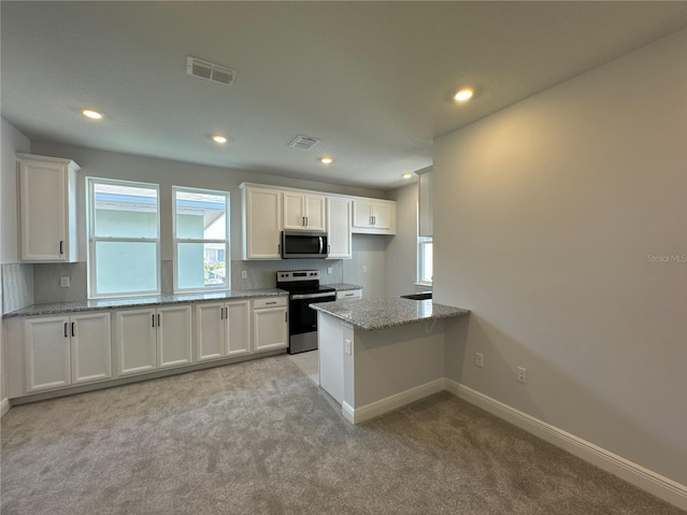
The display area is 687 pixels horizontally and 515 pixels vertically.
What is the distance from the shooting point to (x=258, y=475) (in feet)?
5.84

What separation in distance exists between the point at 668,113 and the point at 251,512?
321 cm

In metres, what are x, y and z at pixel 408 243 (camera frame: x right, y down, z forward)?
(1.15, -0.25, 4.97)

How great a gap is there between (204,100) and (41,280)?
2.80 metres

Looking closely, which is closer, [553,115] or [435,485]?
[435,485]

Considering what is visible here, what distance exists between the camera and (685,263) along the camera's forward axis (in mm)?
1532

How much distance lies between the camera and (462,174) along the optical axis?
2672 mm

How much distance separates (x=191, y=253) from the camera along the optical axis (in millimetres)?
3885

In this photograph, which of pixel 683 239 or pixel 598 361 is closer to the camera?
pixel 683 239

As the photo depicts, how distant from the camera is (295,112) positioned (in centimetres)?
243

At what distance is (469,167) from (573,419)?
214 centimetres

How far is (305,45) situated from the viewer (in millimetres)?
1646

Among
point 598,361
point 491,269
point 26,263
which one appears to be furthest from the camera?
point 26,263

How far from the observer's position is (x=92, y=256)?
3348 mm

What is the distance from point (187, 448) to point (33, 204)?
9.28 feet

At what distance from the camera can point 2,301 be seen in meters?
2.54

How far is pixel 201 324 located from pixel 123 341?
759mm

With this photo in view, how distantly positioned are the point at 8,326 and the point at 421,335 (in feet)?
12.6

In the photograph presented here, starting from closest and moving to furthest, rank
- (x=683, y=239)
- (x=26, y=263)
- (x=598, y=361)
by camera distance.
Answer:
(x=683, y=239) → (x=598, y=361) → (x=26, y=263)

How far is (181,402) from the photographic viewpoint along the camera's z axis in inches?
106

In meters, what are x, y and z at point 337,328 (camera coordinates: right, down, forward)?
(-0.06, 0.65, 2.57)

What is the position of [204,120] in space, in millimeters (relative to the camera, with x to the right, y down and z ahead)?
(-1264, -1247, 2554)
